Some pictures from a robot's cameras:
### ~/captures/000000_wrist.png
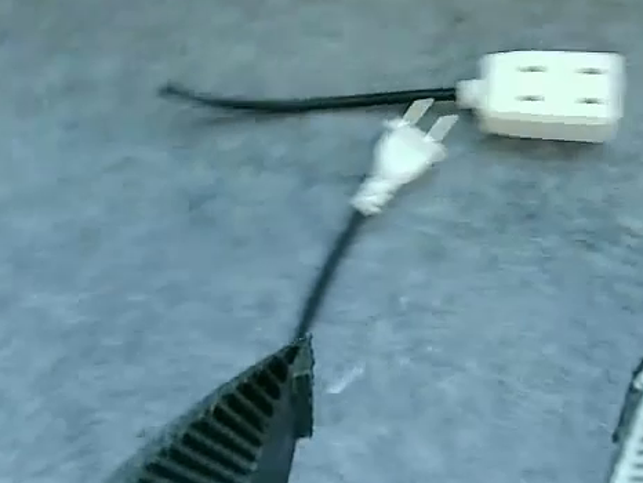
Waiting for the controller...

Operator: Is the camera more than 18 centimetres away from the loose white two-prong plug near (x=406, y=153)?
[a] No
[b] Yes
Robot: b
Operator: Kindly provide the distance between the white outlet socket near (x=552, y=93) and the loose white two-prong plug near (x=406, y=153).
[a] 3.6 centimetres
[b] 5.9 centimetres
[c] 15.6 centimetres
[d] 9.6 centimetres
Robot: b
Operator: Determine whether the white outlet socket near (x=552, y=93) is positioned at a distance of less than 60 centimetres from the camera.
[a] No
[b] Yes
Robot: b
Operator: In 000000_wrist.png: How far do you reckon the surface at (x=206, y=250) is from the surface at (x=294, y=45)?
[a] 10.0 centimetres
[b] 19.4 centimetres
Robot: a
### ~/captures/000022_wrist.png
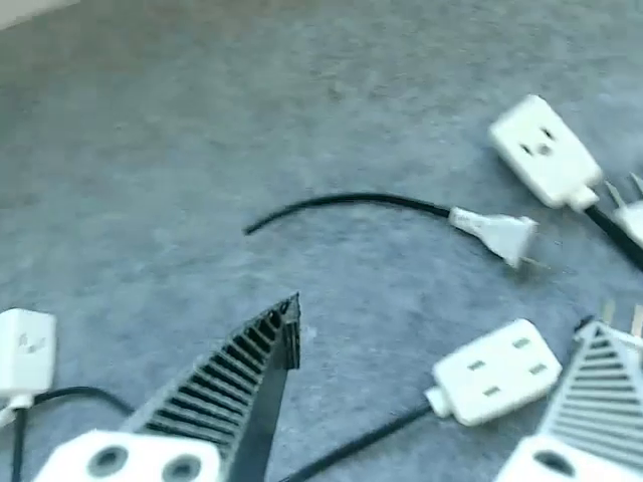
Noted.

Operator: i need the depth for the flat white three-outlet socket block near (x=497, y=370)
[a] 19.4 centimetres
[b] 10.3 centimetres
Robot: a
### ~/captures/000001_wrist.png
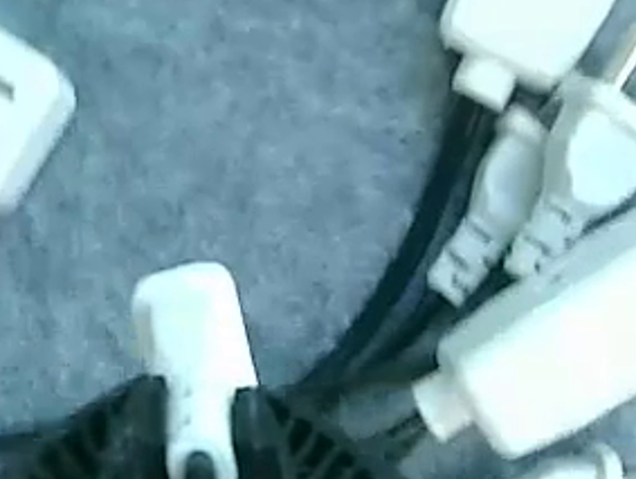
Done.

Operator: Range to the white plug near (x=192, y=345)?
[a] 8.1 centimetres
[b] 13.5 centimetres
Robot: b
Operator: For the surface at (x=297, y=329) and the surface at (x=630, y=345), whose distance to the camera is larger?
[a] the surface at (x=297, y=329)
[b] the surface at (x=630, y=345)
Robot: a
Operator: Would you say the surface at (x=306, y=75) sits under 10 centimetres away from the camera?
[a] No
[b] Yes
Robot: a
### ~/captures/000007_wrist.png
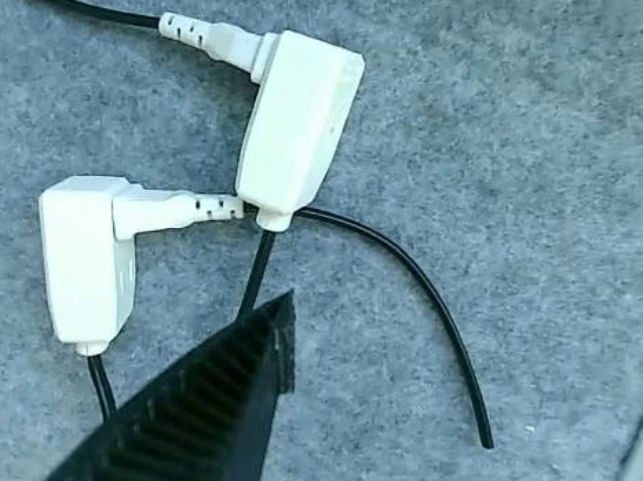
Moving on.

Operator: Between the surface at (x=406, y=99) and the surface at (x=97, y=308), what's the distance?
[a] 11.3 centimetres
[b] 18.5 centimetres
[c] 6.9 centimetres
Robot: a
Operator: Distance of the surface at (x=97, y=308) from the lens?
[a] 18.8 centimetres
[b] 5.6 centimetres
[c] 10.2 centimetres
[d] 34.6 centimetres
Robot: a
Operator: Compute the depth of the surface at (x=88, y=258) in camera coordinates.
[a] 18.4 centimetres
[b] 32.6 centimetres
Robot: a
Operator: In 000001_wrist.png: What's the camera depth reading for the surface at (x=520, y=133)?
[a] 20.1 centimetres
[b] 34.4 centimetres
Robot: a
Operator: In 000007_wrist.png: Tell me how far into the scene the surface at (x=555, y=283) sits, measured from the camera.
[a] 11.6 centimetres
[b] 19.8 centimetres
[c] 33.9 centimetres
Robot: b
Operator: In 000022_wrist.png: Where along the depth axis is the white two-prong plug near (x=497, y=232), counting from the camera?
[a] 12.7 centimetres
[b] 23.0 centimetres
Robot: b
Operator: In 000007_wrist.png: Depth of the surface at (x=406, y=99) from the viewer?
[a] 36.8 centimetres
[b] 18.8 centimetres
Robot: b
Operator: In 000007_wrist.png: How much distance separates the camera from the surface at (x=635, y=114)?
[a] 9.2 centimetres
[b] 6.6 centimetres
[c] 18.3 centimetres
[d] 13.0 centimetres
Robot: c
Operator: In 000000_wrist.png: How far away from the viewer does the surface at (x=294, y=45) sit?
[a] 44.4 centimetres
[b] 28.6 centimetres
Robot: b
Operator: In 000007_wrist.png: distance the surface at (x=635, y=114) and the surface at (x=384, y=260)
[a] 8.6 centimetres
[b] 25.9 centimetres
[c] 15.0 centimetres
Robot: a
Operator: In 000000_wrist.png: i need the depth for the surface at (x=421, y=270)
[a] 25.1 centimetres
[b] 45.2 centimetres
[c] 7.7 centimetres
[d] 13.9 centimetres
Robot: a
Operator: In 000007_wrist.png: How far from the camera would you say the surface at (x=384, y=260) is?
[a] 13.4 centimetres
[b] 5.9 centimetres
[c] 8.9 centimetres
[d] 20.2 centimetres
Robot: d
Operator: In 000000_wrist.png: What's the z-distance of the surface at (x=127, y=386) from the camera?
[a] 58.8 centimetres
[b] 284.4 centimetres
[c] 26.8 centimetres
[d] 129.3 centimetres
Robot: c
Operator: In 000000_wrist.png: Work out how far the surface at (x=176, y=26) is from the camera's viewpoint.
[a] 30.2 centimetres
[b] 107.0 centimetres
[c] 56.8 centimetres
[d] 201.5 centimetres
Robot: a
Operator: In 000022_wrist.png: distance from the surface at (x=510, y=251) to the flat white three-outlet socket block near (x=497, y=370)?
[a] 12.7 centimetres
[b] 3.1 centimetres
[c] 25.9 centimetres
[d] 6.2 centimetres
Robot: d
